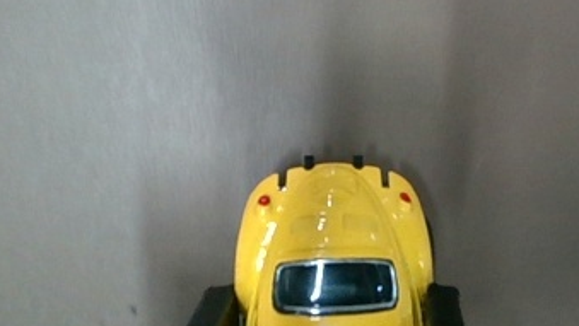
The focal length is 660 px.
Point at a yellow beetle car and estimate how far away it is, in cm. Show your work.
Location: (333, 277)
Edge pixels: (243, 317), (421, 317)
Size in the image = 421 - 243 = 178 px
Physical size ≈ 3.8 cm
Distance = focal length · physical size / size in the image = 660 · 3.8 / 178 = 14.1 cm
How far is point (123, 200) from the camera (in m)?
0.17
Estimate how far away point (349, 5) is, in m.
0.17
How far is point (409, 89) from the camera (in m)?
0.17
